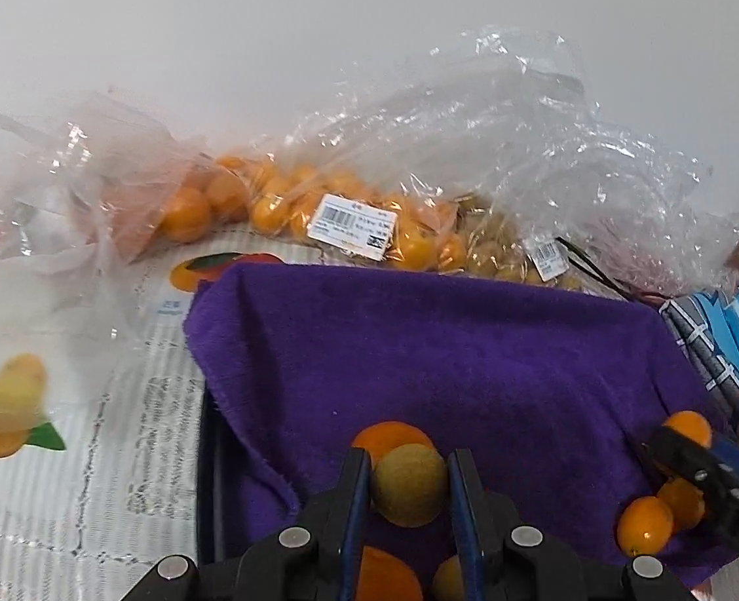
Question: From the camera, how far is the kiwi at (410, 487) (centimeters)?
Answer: approx. 10.3 cm

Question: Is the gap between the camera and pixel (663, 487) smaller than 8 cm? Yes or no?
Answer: no

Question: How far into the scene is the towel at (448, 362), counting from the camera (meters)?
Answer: approx. 0.230 m

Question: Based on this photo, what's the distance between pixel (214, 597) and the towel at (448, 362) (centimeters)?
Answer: approx. 19.0 cm

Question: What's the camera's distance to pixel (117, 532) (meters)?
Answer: approx. 0.125 m

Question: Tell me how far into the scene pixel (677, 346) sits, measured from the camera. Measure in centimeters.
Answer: approx. 25.1 cm

